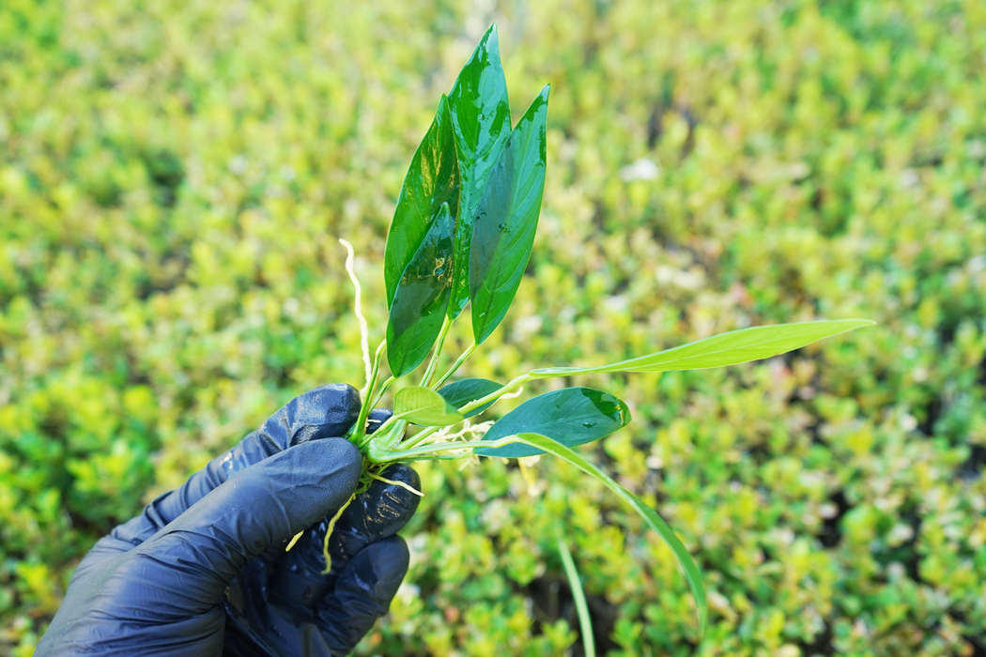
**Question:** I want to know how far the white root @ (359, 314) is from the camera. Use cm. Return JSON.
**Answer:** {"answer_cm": 19.1}

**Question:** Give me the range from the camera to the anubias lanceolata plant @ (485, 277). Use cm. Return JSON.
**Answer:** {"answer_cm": 17.5}

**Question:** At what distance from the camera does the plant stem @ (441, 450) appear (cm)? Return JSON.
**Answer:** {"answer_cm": 18.0}

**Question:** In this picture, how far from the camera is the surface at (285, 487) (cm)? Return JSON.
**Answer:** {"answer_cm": 19.6}

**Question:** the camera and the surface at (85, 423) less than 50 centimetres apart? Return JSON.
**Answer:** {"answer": true}

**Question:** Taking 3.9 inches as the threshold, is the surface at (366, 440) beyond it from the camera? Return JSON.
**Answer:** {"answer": true}

